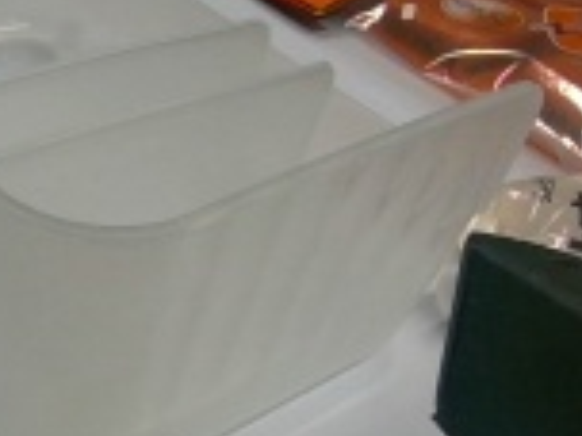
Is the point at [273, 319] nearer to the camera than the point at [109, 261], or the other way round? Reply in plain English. It's the point at [109, 261].
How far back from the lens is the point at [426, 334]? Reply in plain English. The camera is 10.3 in from the point at [426, 334].
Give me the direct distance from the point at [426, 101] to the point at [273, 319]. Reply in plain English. 8.8 in
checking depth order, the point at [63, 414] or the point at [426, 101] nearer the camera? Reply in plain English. It looks like the point at [63, 414] is nearer.
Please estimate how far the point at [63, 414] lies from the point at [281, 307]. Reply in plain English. It comes to 2.0 in.
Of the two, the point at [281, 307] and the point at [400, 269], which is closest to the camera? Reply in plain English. The point at [281, 307] is the nearer one.
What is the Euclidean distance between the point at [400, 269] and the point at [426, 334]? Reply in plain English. Straight line: 2.3 in.
